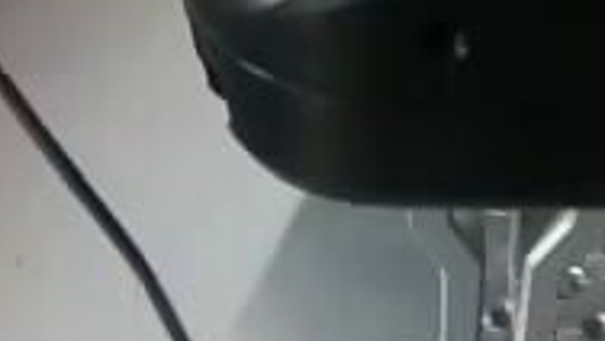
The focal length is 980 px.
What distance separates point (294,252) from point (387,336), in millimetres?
37 mm
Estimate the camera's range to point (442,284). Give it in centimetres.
20.7 cm
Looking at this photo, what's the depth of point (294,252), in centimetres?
23.1 cm
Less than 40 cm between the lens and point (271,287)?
Yes
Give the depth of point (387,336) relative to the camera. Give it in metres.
0.204 m
